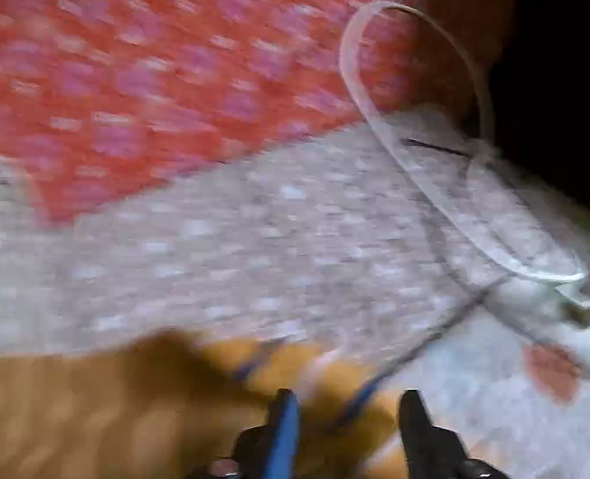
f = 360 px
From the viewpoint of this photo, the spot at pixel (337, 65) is 36cm away.
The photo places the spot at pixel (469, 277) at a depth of 27cm.
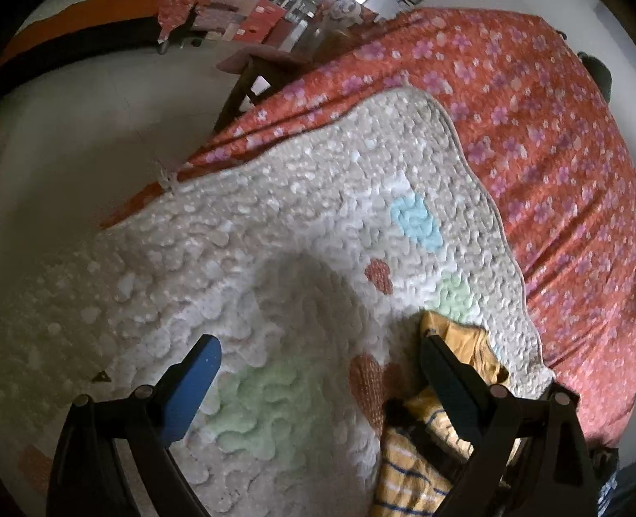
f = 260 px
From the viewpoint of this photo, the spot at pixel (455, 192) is 31cm away.
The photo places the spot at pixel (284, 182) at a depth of 26cm.
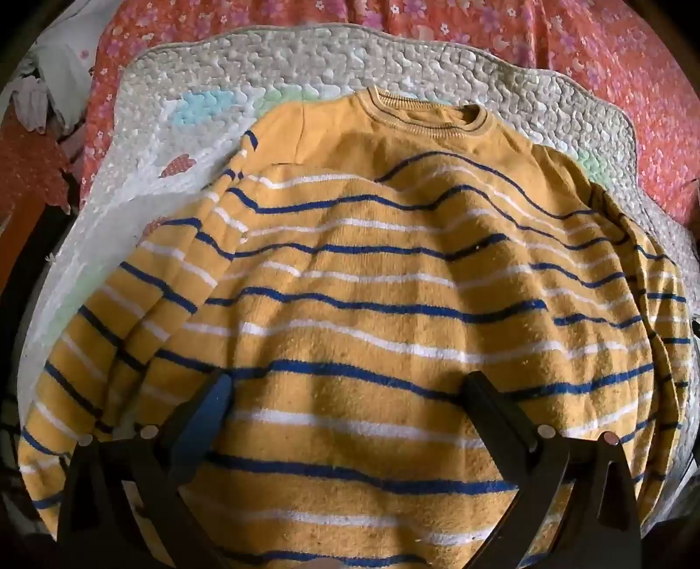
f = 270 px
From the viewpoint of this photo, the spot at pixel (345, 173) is 18cm away.
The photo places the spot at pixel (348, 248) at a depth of 15cm.
